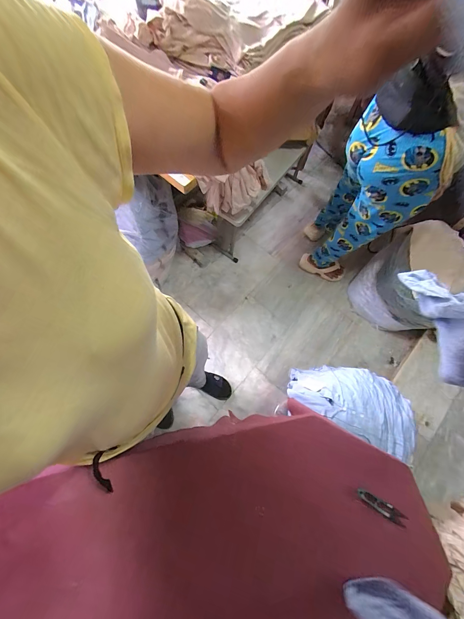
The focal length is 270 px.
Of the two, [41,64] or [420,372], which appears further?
[420,372]

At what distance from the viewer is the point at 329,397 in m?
0.879

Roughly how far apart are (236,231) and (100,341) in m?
1.529

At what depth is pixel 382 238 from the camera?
5.080ft

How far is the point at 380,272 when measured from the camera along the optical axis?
4.573 feet

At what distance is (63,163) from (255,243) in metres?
1.598

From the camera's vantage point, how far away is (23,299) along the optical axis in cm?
20.0

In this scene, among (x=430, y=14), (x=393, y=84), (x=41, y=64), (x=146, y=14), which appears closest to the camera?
(x=430, y=14)

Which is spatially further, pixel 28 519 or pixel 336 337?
pixel 336 337

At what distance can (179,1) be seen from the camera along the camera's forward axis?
3.031ft

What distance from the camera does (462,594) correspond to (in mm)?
733

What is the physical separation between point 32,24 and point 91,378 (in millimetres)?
267

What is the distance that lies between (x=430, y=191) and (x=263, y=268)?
917mm

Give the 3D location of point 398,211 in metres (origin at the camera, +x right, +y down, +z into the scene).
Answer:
(0.608, -0.358, 0.978)

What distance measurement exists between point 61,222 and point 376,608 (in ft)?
2.348

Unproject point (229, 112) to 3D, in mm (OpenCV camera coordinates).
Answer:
(-2, -229, 311)

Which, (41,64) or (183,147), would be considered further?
(183,147)

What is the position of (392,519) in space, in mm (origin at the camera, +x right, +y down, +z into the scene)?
(321, 422, 537)

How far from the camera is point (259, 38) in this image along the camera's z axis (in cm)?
102.5

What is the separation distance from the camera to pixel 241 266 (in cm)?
164.0

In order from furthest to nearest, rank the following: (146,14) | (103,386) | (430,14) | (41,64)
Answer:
(146,14) → (103,386) → (41,64) → (430,14)

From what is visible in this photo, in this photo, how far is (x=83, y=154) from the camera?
210 millimetres

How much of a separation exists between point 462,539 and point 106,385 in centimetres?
114.5
